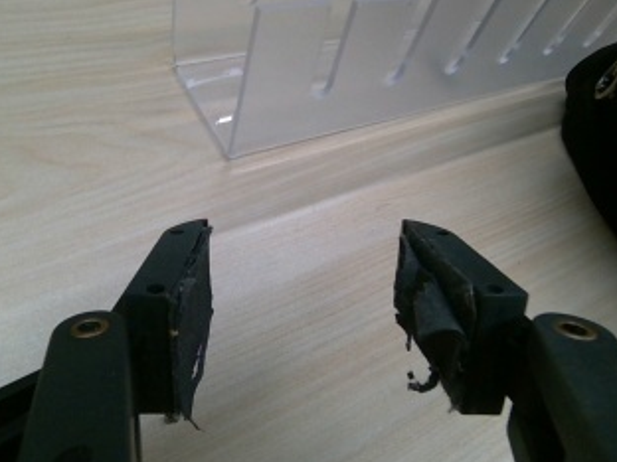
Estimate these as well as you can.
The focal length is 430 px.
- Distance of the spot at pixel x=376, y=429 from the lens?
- 0.14 m
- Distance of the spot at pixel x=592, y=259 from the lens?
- 0.21 m
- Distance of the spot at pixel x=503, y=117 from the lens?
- 0.26 m
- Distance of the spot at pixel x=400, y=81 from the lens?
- 0.20 m
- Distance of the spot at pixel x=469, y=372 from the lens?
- 0.08 m
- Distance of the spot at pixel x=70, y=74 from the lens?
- 0.19 m
